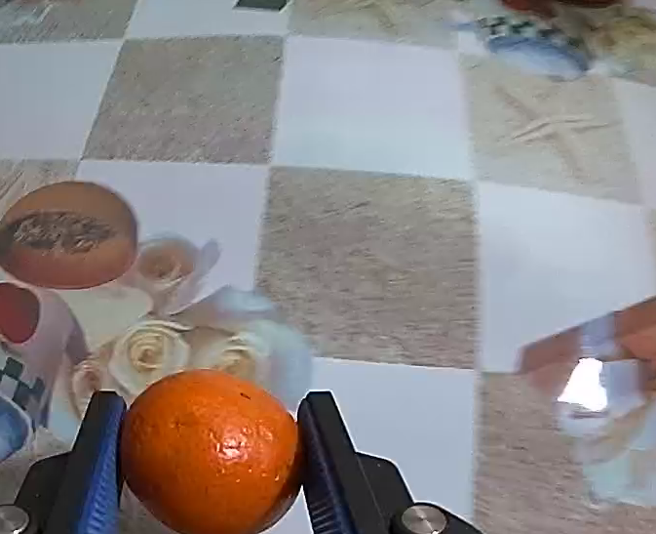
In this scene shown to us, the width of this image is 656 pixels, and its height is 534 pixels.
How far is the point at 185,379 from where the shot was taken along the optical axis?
0.108 meters

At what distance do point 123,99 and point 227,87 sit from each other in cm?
3.9

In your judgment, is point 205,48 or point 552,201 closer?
point 552,201

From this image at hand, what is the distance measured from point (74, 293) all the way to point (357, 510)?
0.122m

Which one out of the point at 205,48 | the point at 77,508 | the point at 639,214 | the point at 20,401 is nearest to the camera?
the point at 77,508

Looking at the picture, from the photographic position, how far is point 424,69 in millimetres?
212

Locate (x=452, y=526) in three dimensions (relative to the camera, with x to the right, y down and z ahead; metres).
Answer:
(0.020, 0.038, 0.081)

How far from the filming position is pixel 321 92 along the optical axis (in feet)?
0.673

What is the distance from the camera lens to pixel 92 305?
0.553ft

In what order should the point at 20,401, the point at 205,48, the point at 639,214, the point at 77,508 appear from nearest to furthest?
1. the point at 77,508
2. the point at 20,401
3. the point at 639,214
4. the point at 205,48

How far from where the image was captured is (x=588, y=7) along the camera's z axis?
0.788ft

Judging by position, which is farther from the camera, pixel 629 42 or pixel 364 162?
pixel 629 42

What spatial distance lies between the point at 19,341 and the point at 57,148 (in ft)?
0.240

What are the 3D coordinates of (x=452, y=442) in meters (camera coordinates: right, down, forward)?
(0.035, 0.046, 0.154)

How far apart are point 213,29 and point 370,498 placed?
193 millimetres

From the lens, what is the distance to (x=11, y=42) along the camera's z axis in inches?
8.70

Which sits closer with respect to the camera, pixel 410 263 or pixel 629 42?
pixel 410 263

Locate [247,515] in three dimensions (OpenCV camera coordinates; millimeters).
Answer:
(-13, 45, 100)

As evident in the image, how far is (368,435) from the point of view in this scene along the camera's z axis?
0.154 meters

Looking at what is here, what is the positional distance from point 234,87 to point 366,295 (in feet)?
0.299

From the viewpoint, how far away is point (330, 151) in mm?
193

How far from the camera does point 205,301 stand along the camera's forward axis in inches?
6.70

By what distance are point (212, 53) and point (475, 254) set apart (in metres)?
0.122
